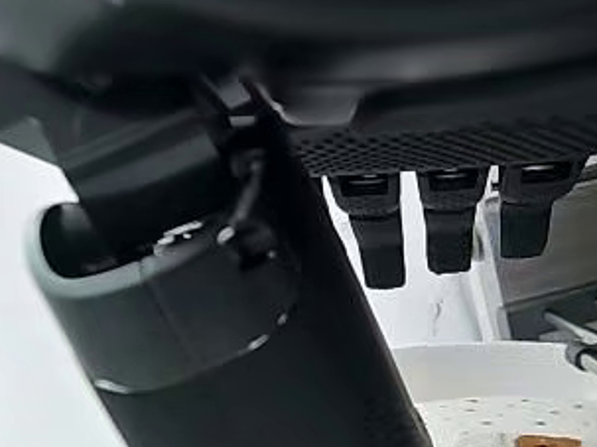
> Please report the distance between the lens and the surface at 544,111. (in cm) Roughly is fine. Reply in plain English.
The photo places the surface at 544,111 at a depth of 6 cm.
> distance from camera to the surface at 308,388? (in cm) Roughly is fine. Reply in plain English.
Measured from the camera, the surface at 308,388 is 7 cm away.
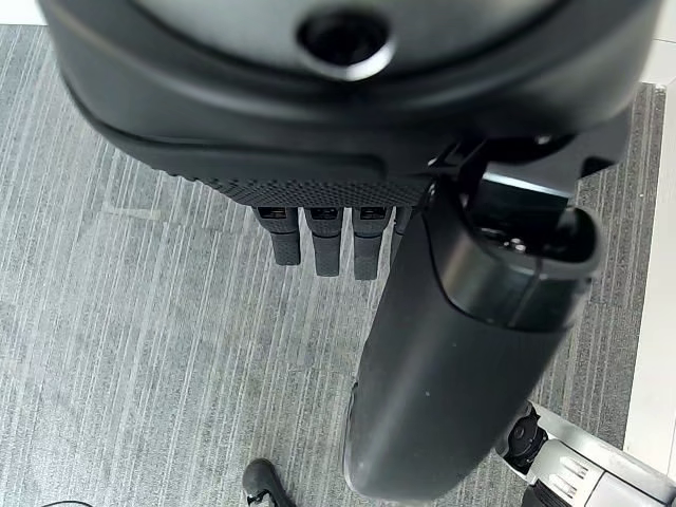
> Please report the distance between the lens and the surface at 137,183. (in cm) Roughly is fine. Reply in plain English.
The photo places the surface at 137,183 at a depth of 65 cm.
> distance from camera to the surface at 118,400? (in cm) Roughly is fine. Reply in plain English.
Measured from the camera, the surface at 118,400 is 61 cm away.
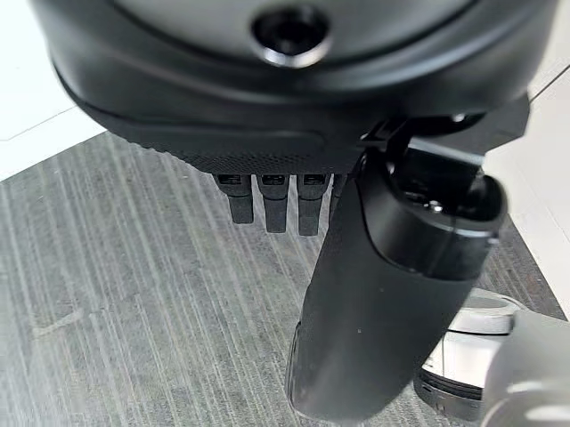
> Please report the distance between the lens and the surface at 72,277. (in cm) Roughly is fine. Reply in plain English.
The photo places the surface at 72,277 at a depth of 61 cm.
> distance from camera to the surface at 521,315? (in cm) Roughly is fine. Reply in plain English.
Measured from the camera, the surface at 521,315 is 19 cm away.
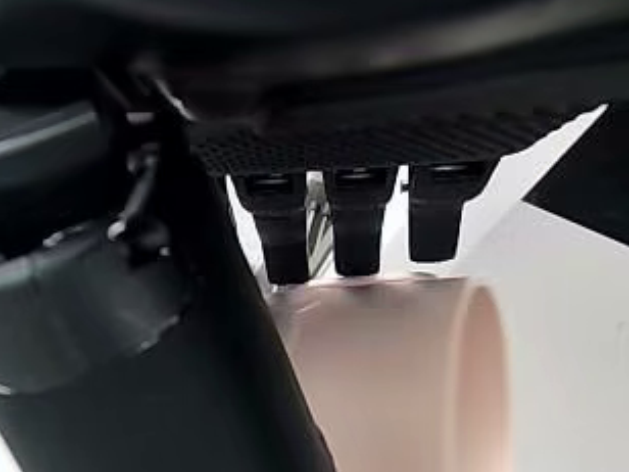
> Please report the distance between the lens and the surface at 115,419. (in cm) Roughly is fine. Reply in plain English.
The photo places the surface at 115,419 at a depth of 6 cm.
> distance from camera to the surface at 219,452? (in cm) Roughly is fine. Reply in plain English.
Measured from the camera, the surface at 219,452 is 7 cm away.
